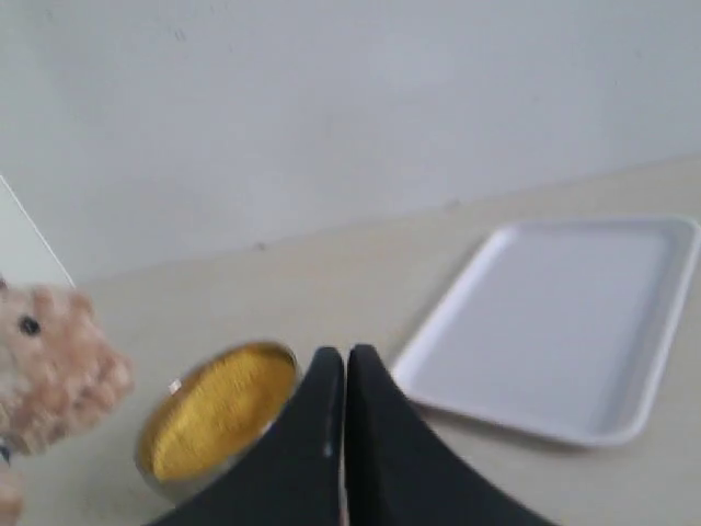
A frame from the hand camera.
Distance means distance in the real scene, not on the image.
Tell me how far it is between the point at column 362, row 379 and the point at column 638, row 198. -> 0.556 meters.
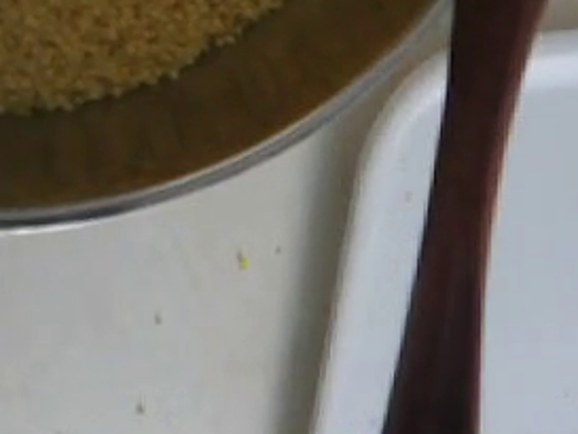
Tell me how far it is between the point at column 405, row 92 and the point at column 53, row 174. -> 0.115 meters.
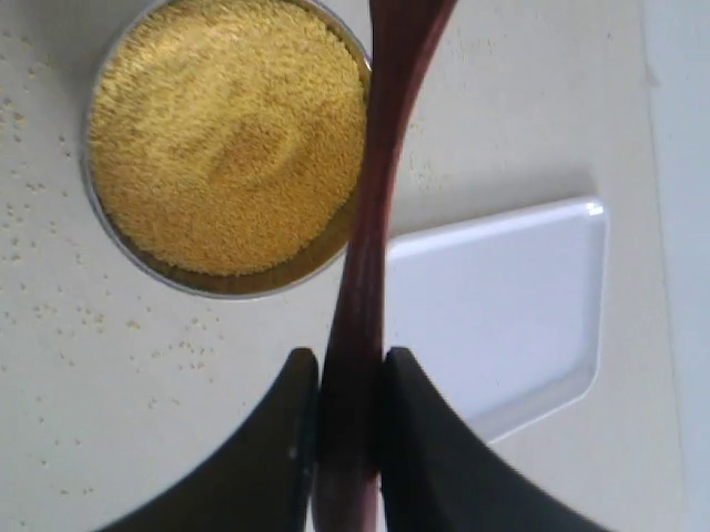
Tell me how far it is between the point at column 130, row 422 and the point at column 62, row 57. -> 0.187 meters.
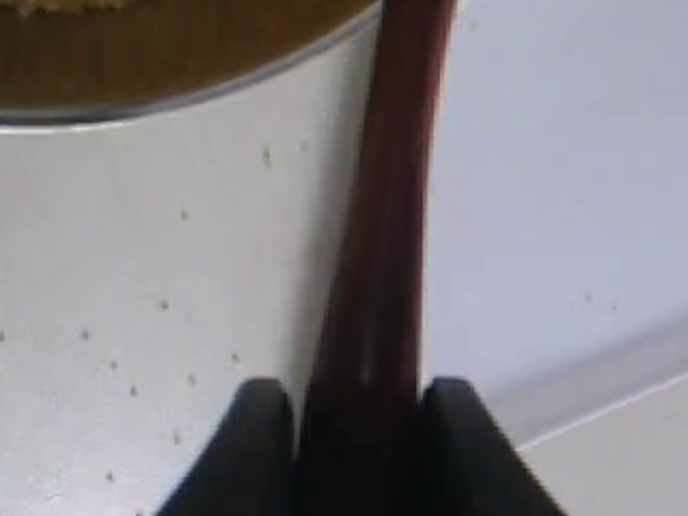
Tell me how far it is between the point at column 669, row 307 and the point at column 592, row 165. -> 0.111 meters.
